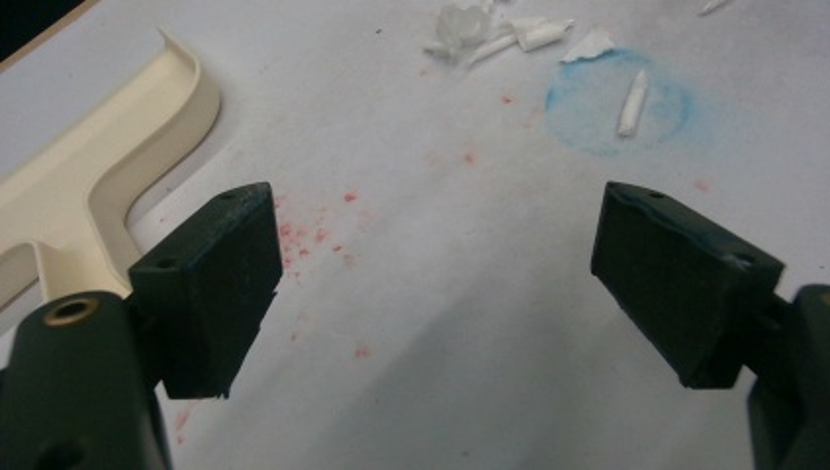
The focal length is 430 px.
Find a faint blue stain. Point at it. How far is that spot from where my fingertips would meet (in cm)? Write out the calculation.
Where the fingertips would meet: pixel (434, 216), depth ≈ 10.8 cm
Faint blue stain: pixel (592, 83), depth ≈ 15.2 cm
Ahead = object depth - fingertip depth = 15.2 - 10.8 = 4.4 cm
Right of the fingertips ≈ 5.9 cm
Down from the fingertips ≈ -5.0 cm
Total distance = sqrt(ahead^2 + right^2 + down^2) = sqrt(4.4^2 + 5.9^2 + (-5.0)^2) = 8.9 cm
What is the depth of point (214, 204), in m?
0.094
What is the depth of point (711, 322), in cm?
7.1
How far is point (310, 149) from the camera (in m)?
0.177
